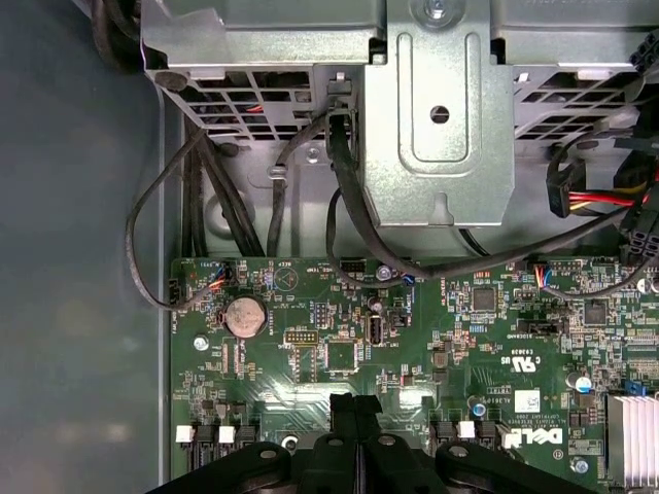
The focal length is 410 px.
Input: Can you tell me which is farther away, the metal drive cage located at (438, 122) or the green motherboard located at (412, 340)? Answer in JSON.
Output: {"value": "green motherboard"}
Input: Is the gap between the camera and pixel (212, 124) smaller than 0.09 metres? Answer in JSON.
Output: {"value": false}
Input: Give the depth of pixel (495, 87) relative to the camera. In metres, please. A rough figure will do. Answer in JSON.
Output: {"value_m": 0.13}
Input: Estimate depth: pixel (274, 228). In metres, please. A rough figure will do. Answer in JSON.
Output: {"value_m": 0.23}
